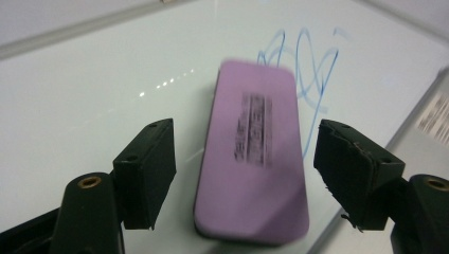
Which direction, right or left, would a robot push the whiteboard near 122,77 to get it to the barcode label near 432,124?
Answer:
right
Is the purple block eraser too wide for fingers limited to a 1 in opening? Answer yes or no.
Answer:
yes
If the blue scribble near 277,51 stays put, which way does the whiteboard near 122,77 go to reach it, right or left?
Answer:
right
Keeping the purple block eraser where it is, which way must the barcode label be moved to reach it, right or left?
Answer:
left
